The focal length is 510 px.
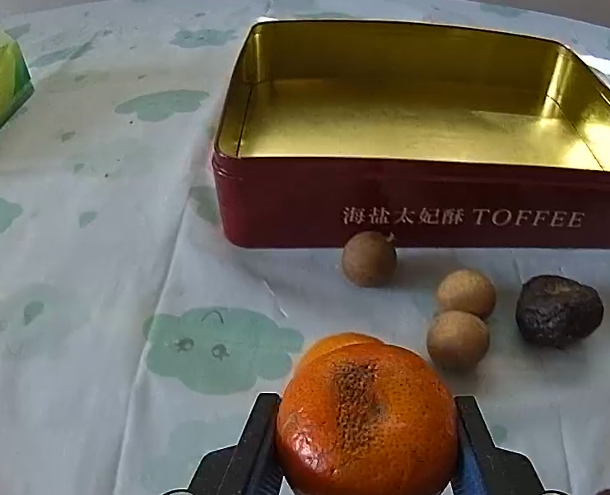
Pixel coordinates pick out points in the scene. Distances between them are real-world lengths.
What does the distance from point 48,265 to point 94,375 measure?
7.8 centimetres

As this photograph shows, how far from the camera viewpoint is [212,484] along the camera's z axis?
8.0 centimetres

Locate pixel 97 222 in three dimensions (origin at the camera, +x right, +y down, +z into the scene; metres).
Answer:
(-0.115, -0.015, 0.263)

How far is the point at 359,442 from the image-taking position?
0.301 ft

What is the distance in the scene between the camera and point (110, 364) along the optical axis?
7.87 inches

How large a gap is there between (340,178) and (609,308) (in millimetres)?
145

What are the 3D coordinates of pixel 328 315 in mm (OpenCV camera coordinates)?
(10, 29, 217)

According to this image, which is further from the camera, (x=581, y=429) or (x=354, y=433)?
(x=581, y=429)

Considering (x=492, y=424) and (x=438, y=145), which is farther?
(x=438, y=145)

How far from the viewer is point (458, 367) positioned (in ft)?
0.61

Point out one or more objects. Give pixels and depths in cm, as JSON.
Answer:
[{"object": "scarred tangerine", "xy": [367, 432], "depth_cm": 9.3}]

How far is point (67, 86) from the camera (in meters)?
0.39

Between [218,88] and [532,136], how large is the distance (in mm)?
230

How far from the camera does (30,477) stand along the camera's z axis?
6.41 inches

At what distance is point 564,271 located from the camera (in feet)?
0.76

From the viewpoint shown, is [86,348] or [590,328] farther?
[86,348]

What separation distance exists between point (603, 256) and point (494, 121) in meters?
0.13

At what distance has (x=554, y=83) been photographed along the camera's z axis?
0.35 meters
